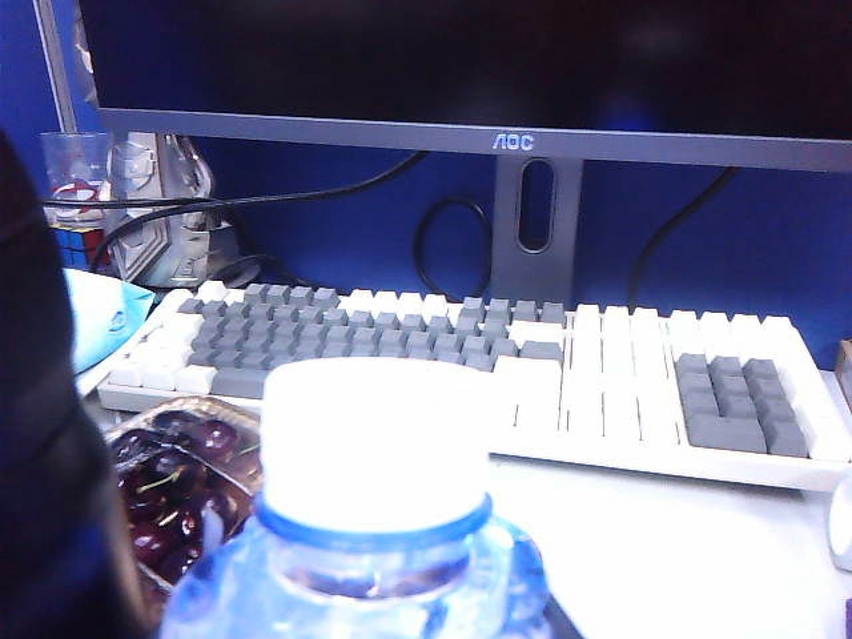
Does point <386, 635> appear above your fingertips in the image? No.
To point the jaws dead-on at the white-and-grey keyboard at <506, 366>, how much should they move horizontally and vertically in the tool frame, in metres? Right by 0.050 metres / down by 0.143 metres.
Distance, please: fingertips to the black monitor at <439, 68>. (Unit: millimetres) 312 millimetres.
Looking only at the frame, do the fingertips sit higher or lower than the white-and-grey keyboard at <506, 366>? Lower.
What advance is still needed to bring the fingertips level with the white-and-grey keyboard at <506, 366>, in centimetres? 24.7 centimetres.
